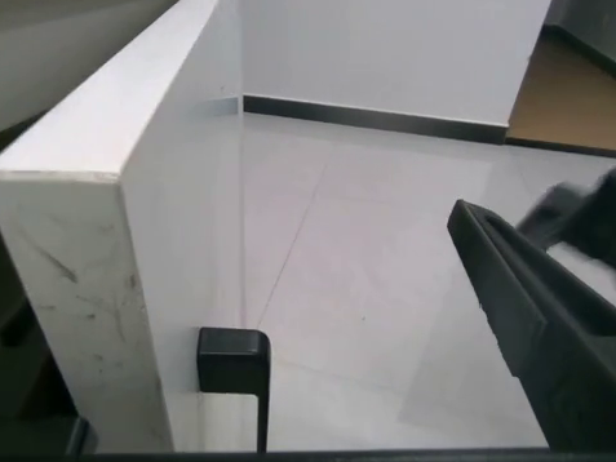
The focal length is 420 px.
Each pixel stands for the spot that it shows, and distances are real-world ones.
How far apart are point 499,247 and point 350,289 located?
0.92 meters

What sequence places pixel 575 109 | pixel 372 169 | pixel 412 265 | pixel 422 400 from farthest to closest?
pixel 575 109, pixel 372 169, pixel 412 265, pixel 422 400

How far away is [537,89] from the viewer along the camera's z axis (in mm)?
2276

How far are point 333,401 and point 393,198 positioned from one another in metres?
0.80

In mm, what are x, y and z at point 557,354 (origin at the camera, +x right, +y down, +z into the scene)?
(48, 24, 87)

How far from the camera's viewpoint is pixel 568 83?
239.6cm

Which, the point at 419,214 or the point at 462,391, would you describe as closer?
the point at 462,391

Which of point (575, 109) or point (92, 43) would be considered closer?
point (92, 43)

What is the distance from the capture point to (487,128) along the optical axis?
1.81 meters

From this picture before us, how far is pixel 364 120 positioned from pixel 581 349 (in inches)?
73.08

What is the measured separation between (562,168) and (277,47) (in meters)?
1.16

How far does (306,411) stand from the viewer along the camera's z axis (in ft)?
2.42

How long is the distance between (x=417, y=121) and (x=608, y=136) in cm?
76.1

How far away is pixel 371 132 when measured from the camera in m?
1.82

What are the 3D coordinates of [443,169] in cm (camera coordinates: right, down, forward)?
(48.7, -22.3, 160.2)

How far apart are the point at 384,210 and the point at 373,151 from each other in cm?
42.2

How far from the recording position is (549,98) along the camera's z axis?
2.17 meters

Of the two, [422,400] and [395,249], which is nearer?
[422,400]

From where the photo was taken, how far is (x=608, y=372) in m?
0.08

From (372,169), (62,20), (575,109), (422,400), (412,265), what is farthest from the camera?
(575,109)

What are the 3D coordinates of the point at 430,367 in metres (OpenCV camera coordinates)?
(0.241, 0.271, 0.864)

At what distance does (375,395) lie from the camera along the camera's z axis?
78.6 centimetres

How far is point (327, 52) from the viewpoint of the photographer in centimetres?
174.1
